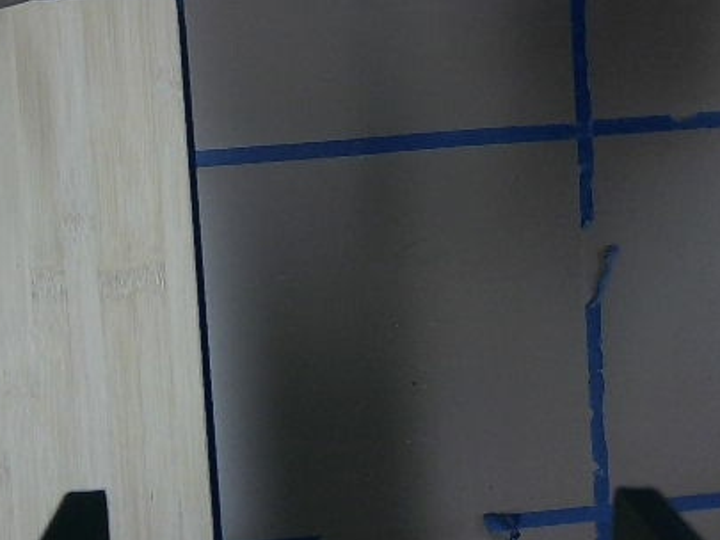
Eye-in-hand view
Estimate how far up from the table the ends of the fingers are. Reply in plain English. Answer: I'd estimate 13.1 in.
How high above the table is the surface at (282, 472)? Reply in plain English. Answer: It's 0.0 in up.
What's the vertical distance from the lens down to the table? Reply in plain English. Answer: The camera is at 19.2 in.
